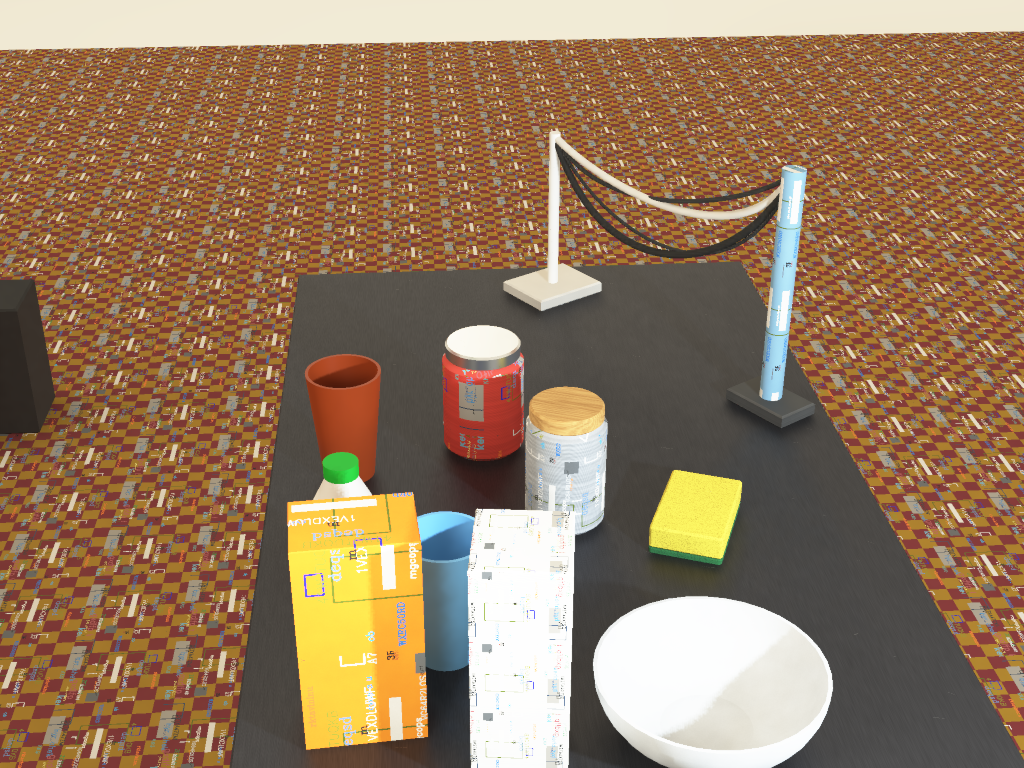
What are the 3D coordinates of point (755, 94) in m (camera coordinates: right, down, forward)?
(0.862, -1.024, 4.842)

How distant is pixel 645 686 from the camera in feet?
3.52

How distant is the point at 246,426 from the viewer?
9.146 feet

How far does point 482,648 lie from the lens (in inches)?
36.56

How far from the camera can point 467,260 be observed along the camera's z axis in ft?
11.61

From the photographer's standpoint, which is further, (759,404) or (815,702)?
(759,404)

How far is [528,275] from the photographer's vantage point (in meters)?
1.76

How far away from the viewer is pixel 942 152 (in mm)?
4296

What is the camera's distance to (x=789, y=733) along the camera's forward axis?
1022mm

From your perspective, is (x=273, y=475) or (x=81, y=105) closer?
(x=273, y=475)

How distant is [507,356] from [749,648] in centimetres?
39.6

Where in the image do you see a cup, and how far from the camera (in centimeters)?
[346, 407], 129.7 centimeters

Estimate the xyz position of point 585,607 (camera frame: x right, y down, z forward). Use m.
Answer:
(0.063, 0.193, 1.179)

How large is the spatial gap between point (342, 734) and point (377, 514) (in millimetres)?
177

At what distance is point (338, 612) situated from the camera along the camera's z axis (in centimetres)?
97.0

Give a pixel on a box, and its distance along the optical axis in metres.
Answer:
(358, 618), 0.976 metres

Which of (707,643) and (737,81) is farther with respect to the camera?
(737,81)

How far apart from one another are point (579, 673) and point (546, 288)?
0.71m

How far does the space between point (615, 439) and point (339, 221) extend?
247.0 cm
